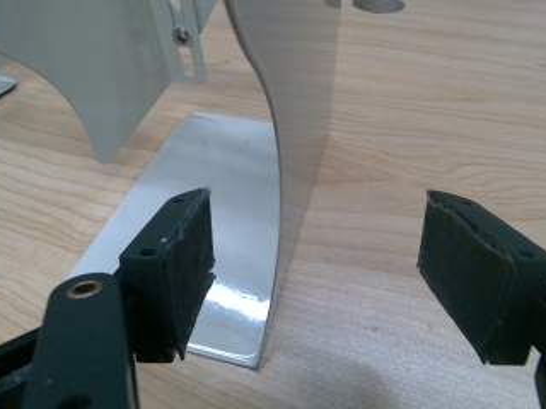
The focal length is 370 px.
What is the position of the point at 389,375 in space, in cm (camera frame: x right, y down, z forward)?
(3.9, 5.8, 12.2)

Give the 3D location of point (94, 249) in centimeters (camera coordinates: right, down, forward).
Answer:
(-7.7, 2.0, 16.2)

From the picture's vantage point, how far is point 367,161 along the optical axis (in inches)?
7.70

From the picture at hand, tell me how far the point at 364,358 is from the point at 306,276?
0.038 metres

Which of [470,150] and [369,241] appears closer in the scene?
[369,241]

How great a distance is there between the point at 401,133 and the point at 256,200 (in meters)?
0.096

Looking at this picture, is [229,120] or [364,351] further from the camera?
[229,120]

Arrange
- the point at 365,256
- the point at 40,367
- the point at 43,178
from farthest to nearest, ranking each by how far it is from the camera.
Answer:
the point at 43,178, the point at 365,256, the point at 40,367

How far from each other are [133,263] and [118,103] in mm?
149

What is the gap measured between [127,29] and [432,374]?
0.199 meters

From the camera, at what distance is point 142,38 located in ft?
0.629

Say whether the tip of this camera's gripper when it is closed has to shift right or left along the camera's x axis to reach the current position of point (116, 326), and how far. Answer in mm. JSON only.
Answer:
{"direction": "left", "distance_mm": 37}

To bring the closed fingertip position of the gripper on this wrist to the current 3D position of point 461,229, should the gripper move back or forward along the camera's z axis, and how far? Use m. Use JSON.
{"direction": "back", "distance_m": 0.031}

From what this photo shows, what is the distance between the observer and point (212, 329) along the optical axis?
0.446 feet

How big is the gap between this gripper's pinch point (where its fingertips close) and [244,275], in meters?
0.051

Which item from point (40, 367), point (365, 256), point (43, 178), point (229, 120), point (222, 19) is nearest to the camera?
point (40, 367)

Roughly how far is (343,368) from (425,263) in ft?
0.168

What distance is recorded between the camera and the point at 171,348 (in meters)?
0.074

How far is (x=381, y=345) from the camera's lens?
12.9cm

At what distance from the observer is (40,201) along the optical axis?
0.184 metres

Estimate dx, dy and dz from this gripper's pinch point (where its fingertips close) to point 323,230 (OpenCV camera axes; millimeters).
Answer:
(10, 5, 53)

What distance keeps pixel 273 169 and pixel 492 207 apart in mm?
107

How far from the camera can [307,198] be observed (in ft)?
0.567

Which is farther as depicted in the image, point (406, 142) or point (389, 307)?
point (406, 142)

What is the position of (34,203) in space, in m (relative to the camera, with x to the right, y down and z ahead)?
(-0.115, 0.000, 0.183)

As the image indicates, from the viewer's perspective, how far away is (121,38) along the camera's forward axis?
0.183 m

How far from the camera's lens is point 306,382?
0.122 m
